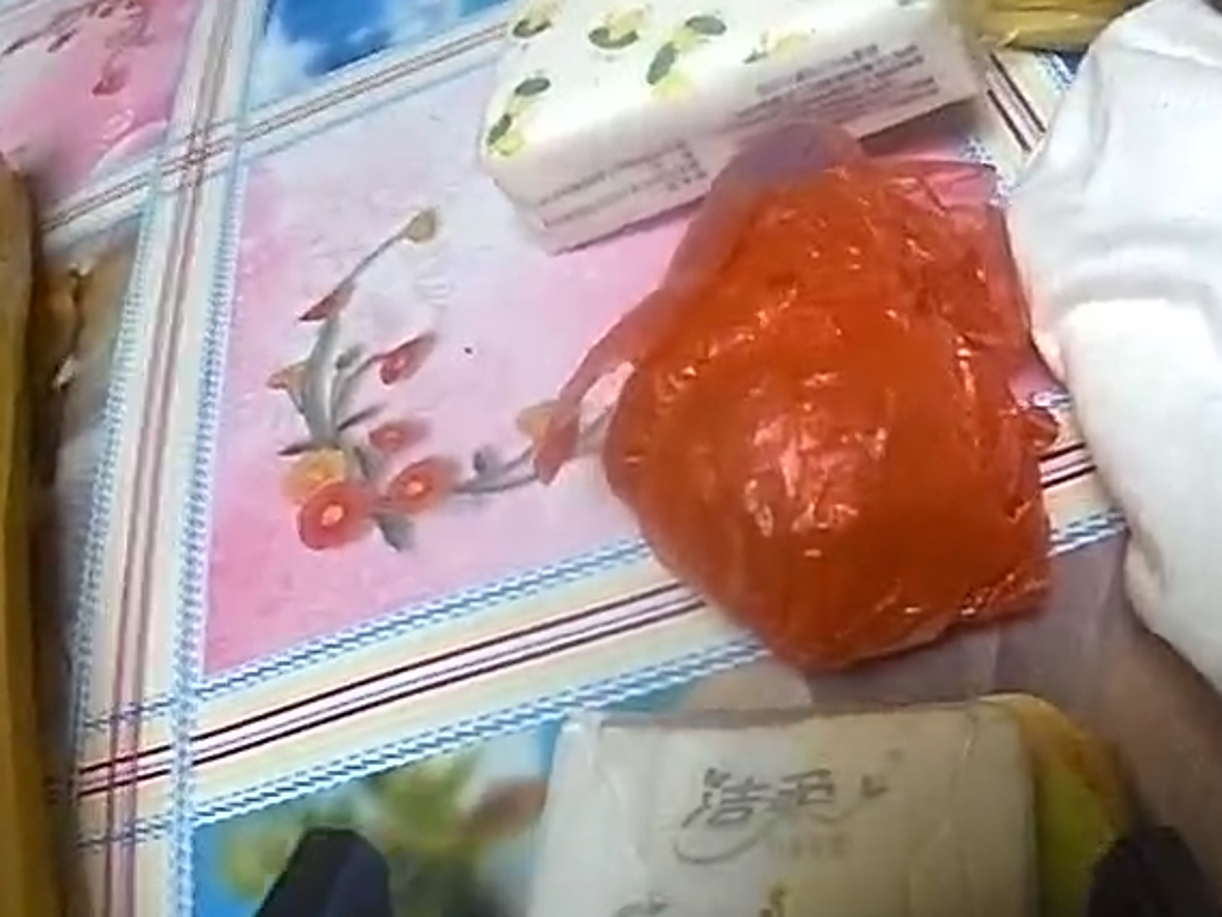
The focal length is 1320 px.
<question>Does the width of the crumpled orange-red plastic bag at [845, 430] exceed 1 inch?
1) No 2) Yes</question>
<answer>2</answer>
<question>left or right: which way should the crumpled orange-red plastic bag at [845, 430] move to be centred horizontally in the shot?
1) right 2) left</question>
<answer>2</answer>
